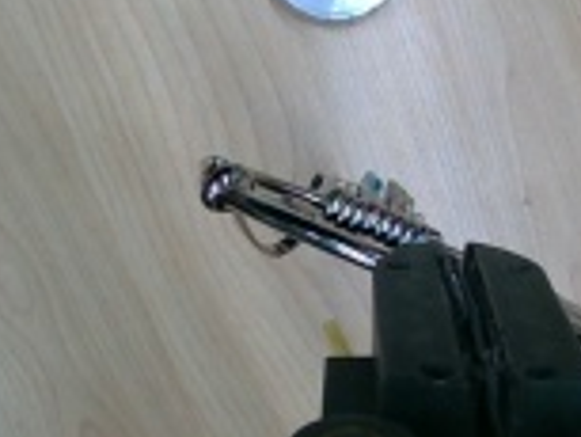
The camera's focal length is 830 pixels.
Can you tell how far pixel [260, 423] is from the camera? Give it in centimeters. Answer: It's roughly 36.0 cm from the lens.
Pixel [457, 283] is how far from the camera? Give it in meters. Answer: Looks like 0.110 m.
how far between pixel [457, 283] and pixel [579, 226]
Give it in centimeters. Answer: Roughly 26.8 cm in a straight line.
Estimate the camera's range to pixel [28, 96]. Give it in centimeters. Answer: Somewhere near 34.5 cm.
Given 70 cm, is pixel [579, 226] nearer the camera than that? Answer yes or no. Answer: Yes.
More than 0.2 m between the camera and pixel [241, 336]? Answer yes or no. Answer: Yes.
